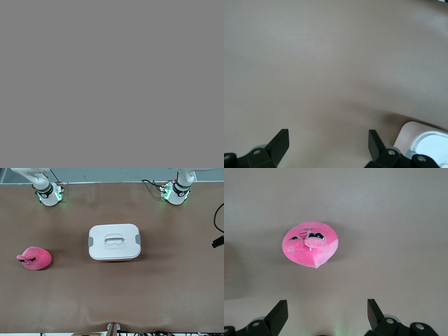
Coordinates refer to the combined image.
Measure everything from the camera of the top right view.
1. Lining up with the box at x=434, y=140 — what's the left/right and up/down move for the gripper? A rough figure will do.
33 cm right, then 14 cm down
